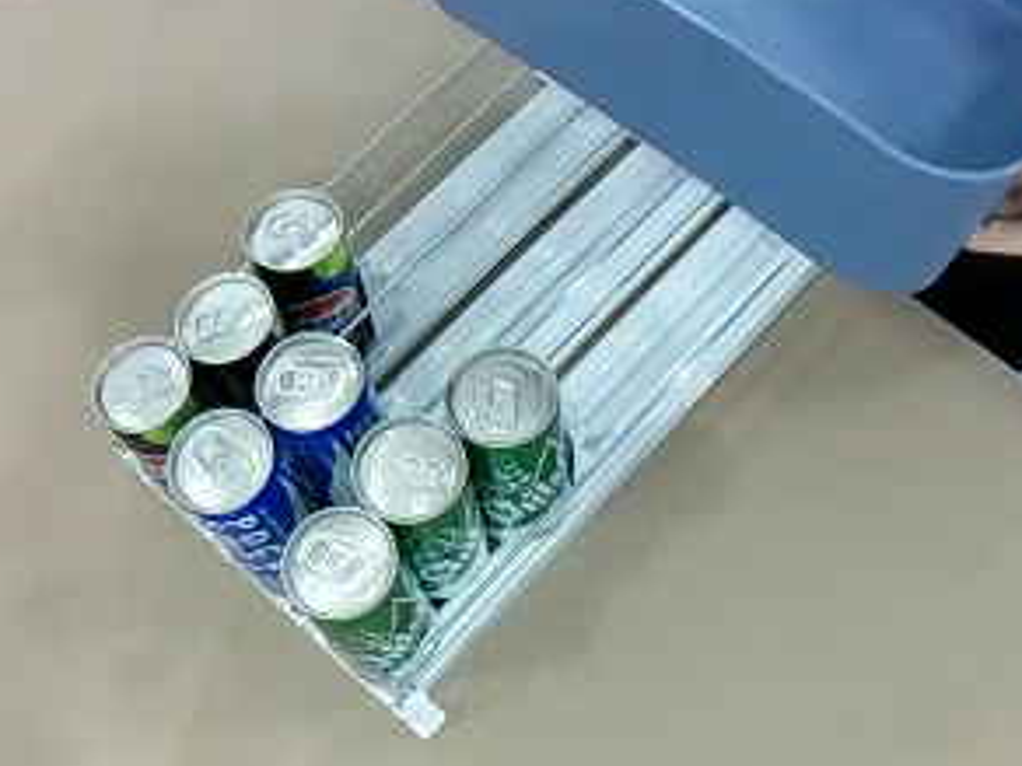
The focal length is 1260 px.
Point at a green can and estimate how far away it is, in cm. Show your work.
Position in the image: (505, 400)
Endpoints: (470, 453), (564, 423)
Size in pixels = √((564 − 470)² + (453 − 423)²) = 99 px
Physical size ≈ 4.4 cm
Depth = focal length × physical size / size in pixels = 1260 × 4.4 / 99 = 56.0 cm
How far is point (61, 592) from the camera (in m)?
0.697
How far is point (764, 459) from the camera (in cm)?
69.0
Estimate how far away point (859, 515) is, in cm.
67.7
